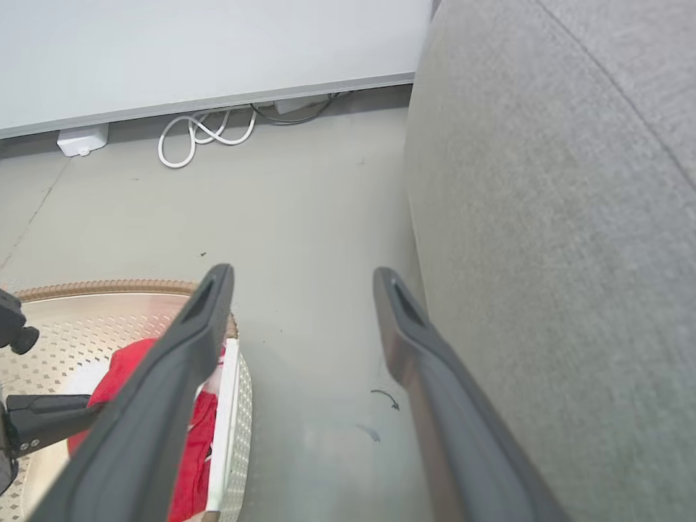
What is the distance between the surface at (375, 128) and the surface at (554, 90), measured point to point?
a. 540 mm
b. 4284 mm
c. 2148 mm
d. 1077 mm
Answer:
a. 540 mm
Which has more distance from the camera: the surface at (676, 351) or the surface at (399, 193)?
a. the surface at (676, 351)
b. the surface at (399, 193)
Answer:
b. the surface at (399, 193)
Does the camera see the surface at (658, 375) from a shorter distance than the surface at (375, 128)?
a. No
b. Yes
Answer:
b. Yes
